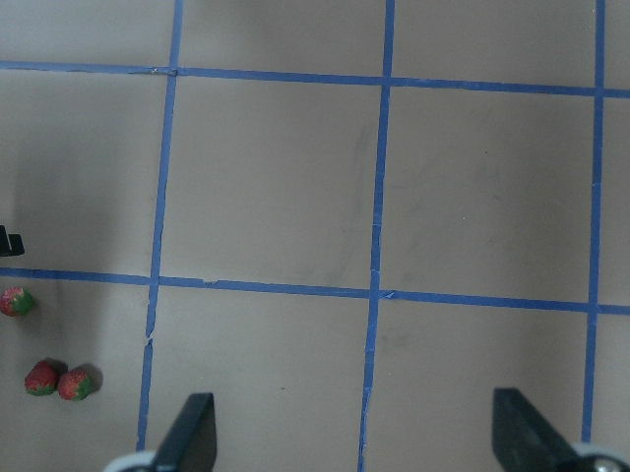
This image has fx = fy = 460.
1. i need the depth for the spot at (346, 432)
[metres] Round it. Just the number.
0.50
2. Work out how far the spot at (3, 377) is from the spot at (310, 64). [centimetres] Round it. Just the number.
49
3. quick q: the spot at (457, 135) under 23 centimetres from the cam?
No
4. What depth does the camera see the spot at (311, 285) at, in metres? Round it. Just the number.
0.50
